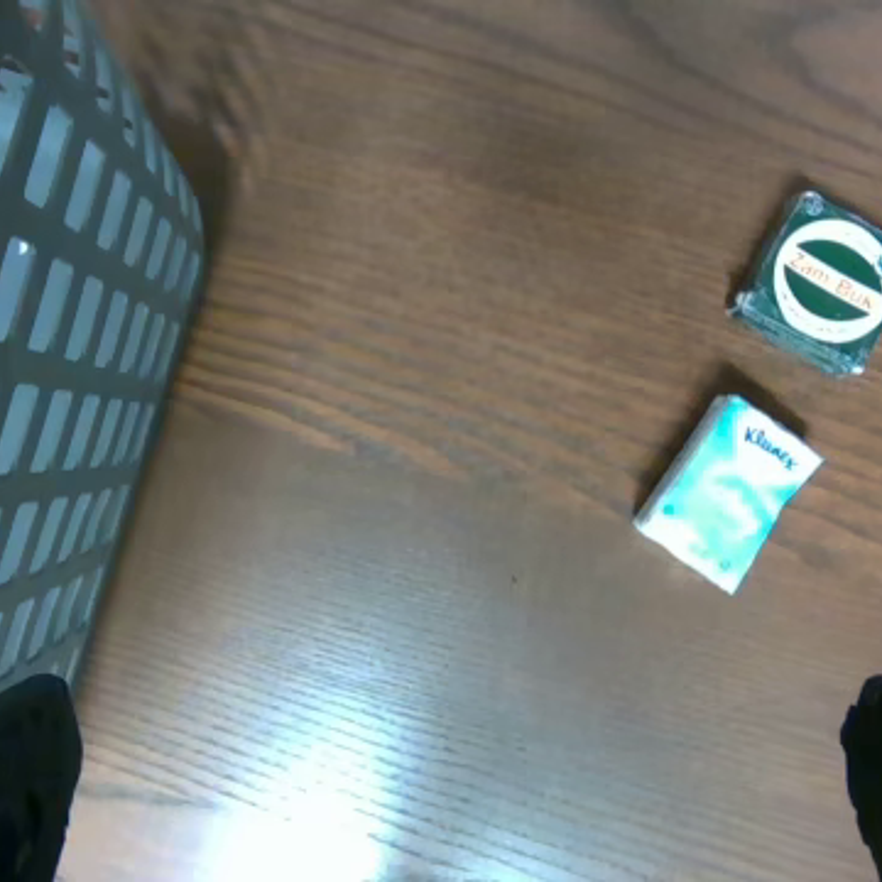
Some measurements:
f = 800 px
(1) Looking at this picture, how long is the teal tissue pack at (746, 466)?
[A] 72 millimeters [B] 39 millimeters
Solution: [A]
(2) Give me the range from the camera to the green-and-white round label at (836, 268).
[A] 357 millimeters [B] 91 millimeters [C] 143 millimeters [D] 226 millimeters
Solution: [A]
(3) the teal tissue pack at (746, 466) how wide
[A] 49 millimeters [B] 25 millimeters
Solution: [A]
